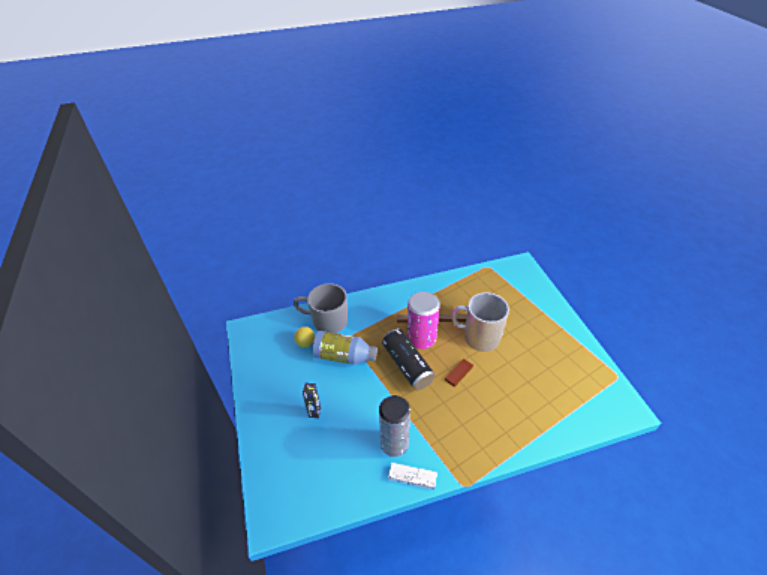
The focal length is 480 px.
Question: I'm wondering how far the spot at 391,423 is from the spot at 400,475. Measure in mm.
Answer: 124

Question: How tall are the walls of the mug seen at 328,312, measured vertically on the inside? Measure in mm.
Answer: 71

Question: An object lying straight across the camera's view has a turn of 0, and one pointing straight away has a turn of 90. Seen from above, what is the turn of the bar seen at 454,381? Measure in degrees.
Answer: 48

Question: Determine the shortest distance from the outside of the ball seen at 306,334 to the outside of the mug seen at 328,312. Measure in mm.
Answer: 19

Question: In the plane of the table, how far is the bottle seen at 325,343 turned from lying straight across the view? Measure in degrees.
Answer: 13

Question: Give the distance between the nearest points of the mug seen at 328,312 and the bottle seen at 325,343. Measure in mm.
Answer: 22

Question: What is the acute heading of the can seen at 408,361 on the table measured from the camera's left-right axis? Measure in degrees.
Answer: 61

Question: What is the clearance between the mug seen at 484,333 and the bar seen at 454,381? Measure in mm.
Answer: 40

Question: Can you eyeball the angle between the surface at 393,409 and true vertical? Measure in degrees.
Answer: 90

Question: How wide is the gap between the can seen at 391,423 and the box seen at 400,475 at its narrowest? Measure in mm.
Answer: 15

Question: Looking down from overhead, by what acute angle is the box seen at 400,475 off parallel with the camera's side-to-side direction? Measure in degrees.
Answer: 13

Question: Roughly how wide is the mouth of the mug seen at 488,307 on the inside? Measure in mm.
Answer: 78

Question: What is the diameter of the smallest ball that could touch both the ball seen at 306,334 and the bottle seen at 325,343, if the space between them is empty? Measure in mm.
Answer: 14

